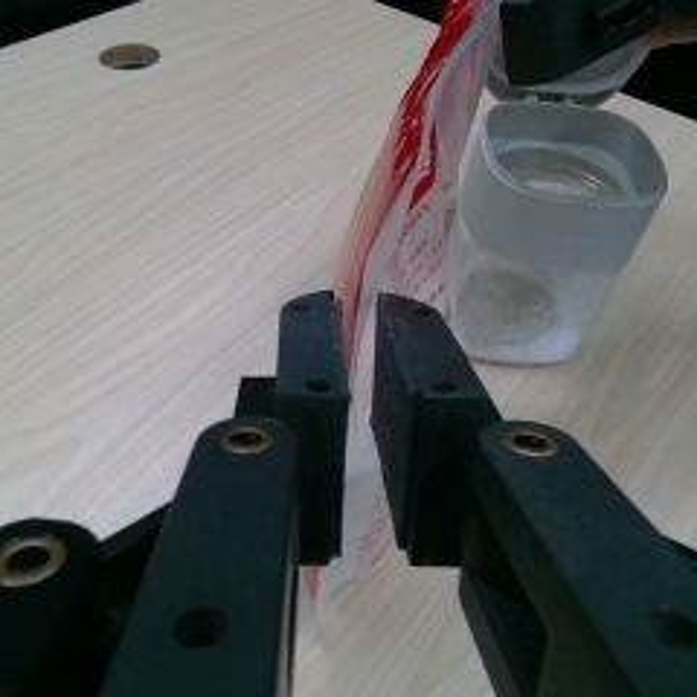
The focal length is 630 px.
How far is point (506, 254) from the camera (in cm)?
26.3
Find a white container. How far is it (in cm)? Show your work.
Pixel: (515, 286)
Edge pixels: (528, 365), (579, 109)
Apparent size = √((579 - 528)² + (365 - 109)²) = 261 px
Real size ≈ 12.2 cm
Distance = focal length × real size / apparent size = 630 × 12.2 / 261 = 29.4 cm
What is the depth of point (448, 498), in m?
0.085
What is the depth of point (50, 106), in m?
0.462
